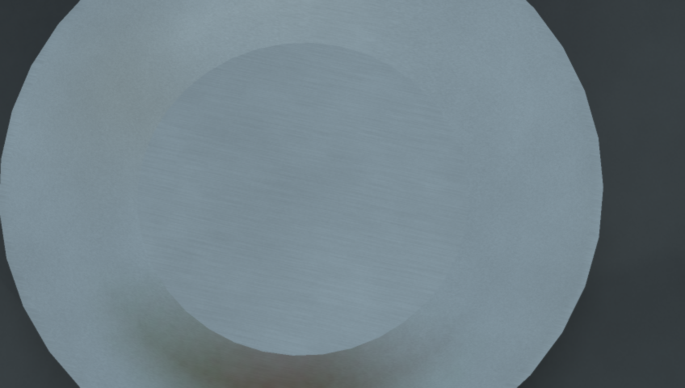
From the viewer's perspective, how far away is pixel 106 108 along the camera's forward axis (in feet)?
1.722

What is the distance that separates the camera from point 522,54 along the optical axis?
20.55 inches

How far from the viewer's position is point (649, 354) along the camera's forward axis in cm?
50.8

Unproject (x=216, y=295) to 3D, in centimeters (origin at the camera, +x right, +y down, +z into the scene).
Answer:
(-4.2, 3.4, 51.0)

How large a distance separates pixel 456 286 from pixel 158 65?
130 millimetres

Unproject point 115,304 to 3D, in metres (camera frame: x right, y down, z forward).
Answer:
(-0.075, 0.037, 0.502)

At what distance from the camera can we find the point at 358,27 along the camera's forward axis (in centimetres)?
53.9

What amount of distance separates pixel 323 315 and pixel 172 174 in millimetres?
73

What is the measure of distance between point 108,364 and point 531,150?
159mm

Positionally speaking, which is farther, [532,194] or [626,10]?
[626,10]

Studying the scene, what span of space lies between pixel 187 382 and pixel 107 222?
0.064 meters

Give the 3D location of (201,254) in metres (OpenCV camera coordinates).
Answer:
(-0.048, 0.020, 0.515)

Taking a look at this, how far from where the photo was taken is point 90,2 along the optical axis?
0.523m

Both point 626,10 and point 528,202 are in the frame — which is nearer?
point 528,202

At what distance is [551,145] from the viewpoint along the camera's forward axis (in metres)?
0.513

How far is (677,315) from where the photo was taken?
0.512 m

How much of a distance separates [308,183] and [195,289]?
0.177ft

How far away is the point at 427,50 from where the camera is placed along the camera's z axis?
1.755ft

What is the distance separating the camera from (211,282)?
1.679ft

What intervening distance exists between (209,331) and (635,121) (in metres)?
0.167
